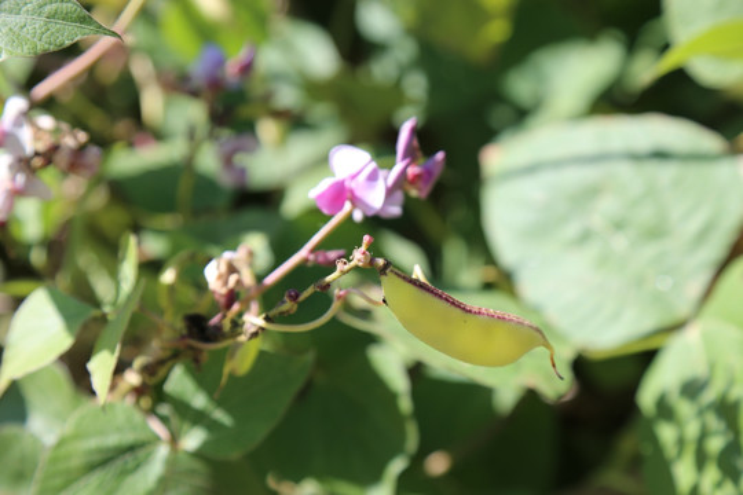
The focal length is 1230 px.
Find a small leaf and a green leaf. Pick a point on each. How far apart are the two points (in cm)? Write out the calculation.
Small leaf: at (233, 403), depth: about 45.4 cm
Green leaf: at (482, 374), depth: about 46.3 cm
Gap in the image plane: about 9.3 cm
Depth gap = 46.3 - 45.4 = 0.9 cm
Distance = sqrt(gap in the image plane^2 + depth gap^2) = sqrt(9.3^2 + 0.9^2) = 9.3 cm
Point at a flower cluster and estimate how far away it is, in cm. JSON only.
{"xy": [376, 179], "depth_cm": 40.2}
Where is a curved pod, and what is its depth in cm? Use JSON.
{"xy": [458, 323], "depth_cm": 39.1}
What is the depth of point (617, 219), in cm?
54.7
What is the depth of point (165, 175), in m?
0.612
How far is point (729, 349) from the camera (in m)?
0.501
